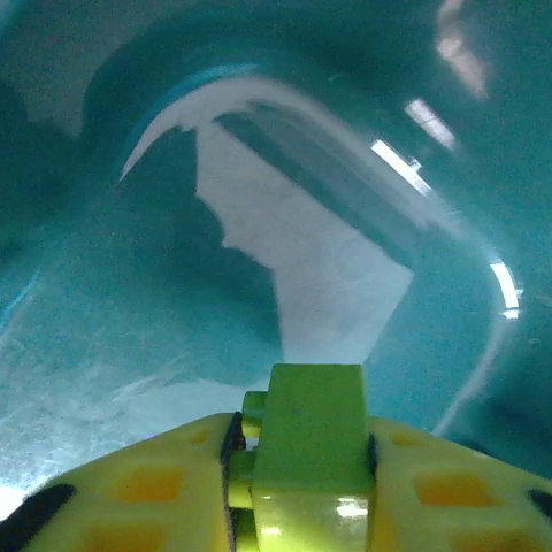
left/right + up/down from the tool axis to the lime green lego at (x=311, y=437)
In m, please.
Right: 0.002 meters / up: 0.012 meters.
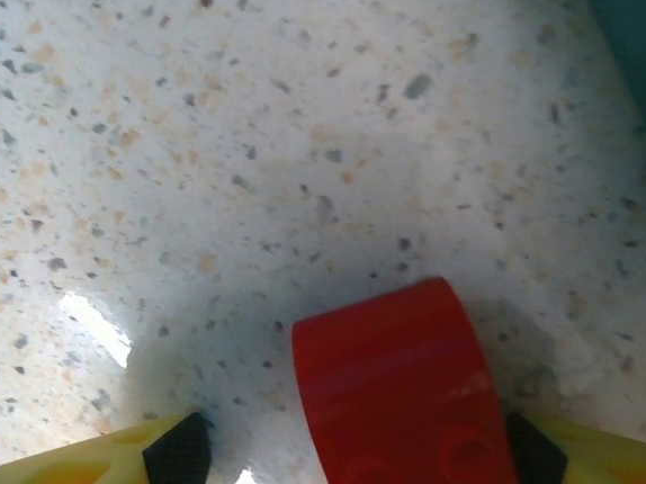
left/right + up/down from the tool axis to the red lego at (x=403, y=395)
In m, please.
Right: 0.008 meters / up: 0.021 meters.
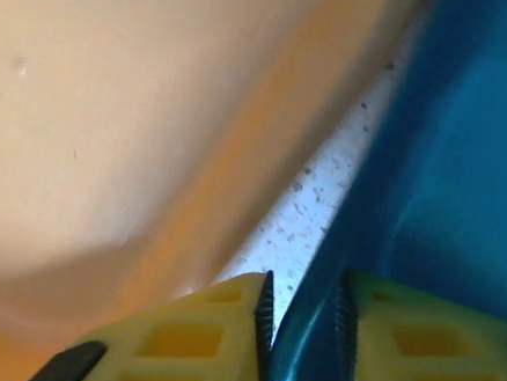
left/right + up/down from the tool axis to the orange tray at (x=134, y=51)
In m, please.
Left: 0.055 meters / up: 0.028 meters.
